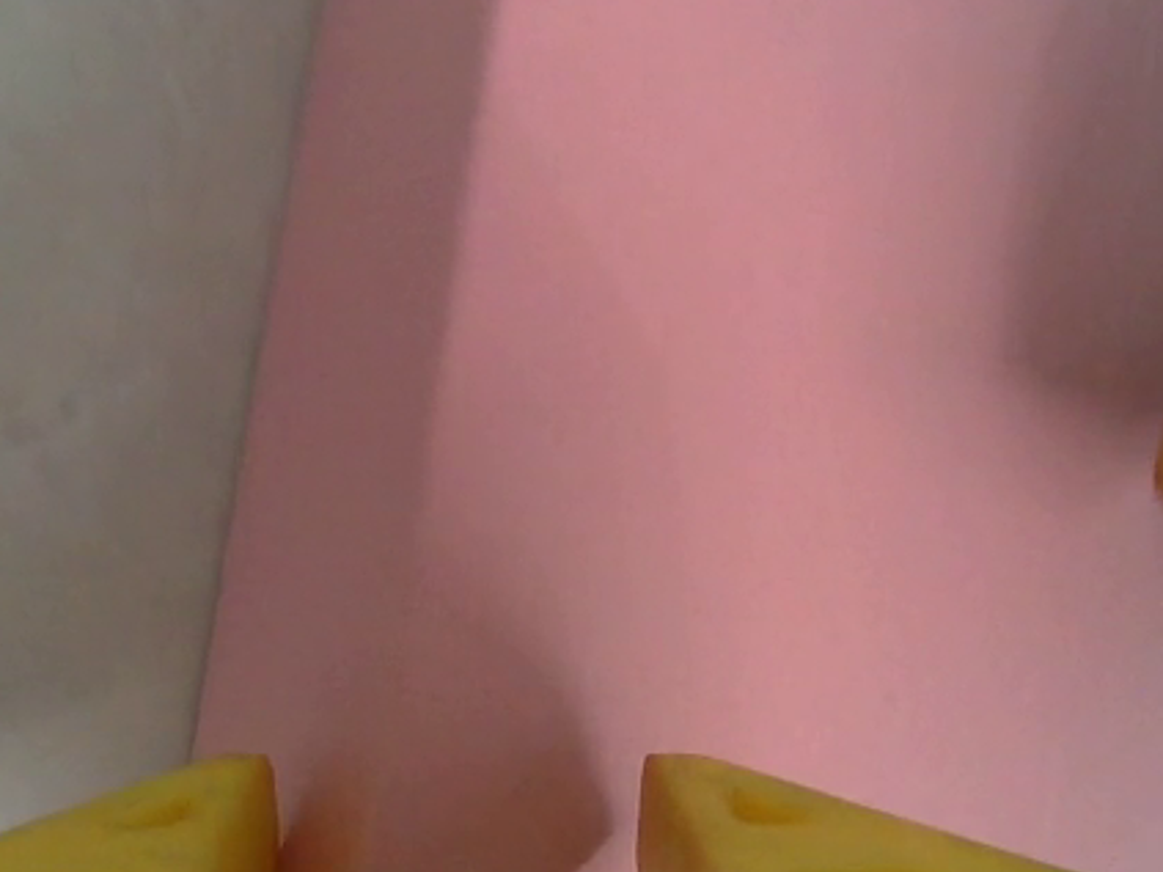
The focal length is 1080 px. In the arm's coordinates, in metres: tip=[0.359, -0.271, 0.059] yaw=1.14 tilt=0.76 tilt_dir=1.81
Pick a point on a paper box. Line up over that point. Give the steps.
Paper box: pixel (768, 292)
Where the gripper would land: (458, 813)
Error right in the image ≈ 0.033 m
Error up in the image ≈ 0.046 m
Image right, in the arm's axes = (cos(yaw), sin(yaw)) = (cos(1.14), sin(1.14)) = (0.418, 0.909)
Image up, in the arm's axes = (-sin(yaw), cos(yaw)) = (-0.909, 0.418)
Move = error right × image right + error up × image up = 0.033 × (0.418, 0.909) + 0.046 × (-0.909, 0.418) = (-0.028, 0.049) m
New position = tip + move = (0.359, -0.271) + (-0.028, 0.049) = (0.331, -0.222) m
Length of the move = √((-0.028)² + 0.049²) = 0.056 m
Lined up before moving (within 0.02 m)? 0.056 ≥ 0.02, so no
